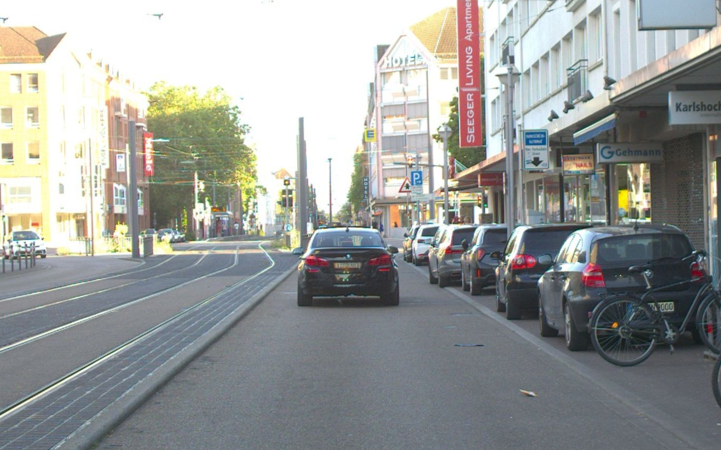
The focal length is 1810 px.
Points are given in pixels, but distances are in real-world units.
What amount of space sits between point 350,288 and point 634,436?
19247mm

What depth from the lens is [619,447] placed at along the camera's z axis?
41.3 ft

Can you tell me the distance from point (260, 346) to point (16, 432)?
10.3 meters

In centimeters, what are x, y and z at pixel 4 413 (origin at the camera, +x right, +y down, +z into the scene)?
(-286, 150, 1459)

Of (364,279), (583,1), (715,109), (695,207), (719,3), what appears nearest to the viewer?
(715,109)

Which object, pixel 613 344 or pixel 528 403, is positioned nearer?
pixel 528 403

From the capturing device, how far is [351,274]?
32.4 metres

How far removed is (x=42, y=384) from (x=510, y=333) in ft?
32.7

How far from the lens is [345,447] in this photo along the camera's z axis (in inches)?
497

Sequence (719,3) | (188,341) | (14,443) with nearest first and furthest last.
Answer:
(14,443), (188,341), (719,3)

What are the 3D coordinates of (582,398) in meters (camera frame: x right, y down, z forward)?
(1.97, 1.53, 16.06)

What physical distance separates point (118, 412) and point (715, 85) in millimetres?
15162

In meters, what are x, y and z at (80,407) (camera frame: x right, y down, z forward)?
(-2.29, 1.48, 14.82)

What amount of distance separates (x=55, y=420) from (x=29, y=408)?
119cm

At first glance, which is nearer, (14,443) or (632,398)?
(14,443)

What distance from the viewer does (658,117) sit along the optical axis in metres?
32.7

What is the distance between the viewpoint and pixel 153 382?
17.1 meters

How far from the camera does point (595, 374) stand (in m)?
18.5

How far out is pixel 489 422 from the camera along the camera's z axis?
46.6 ft

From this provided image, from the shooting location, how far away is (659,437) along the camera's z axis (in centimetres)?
1320

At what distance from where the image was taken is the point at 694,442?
12.7 metres

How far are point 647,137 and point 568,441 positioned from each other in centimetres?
2427
